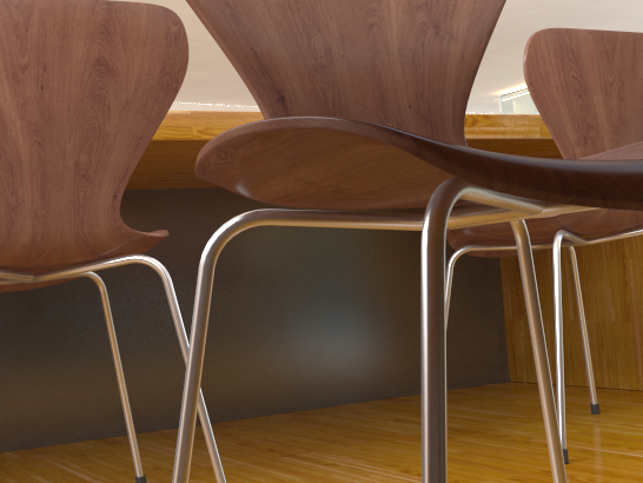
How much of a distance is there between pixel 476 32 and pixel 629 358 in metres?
1.75

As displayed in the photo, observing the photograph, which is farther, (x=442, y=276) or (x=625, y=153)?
(x=625, y=153)

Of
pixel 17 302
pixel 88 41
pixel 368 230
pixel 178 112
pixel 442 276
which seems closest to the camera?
pixel 442 276

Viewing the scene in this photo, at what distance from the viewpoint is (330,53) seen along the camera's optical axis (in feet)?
2.76

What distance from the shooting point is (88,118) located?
4.34 feet

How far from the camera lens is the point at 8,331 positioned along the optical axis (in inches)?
88.5

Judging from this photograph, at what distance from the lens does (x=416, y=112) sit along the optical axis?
0.86 meters

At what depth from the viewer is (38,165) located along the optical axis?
4.27 ft

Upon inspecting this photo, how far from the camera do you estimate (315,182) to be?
631mm

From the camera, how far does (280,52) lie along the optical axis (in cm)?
82

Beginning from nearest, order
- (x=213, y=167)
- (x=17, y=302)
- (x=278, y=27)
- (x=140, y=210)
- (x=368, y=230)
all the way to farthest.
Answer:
(x=213, y=167)
(x=278, y=27)
(x=17, y=302)
(x=140, y=210)
(x=368, y=230)

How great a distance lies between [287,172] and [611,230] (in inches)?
52.0

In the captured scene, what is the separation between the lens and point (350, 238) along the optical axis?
267 cm

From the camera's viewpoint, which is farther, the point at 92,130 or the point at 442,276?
the point at 92,130

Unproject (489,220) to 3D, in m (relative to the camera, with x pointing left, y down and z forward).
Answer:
(-0.11, -0.01, 0.70)

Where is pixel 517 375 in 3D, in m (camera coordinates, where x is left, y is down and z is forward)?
(-0.53, 0.36, 2.86)

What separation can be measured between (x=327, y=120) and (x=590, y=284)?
2156 mm

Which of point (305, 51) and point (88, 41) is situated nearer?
point (305, 51)

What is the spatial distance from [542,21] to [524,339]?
659cm

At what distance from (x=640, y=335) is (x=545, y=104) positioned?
3.14 feet

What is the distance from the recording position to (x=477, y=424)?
2123mm

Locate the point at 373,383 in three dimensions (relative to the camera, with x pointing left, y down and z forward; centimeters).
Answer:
(-13, 36, 268)

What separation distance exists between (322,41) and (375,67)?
51 millimetres
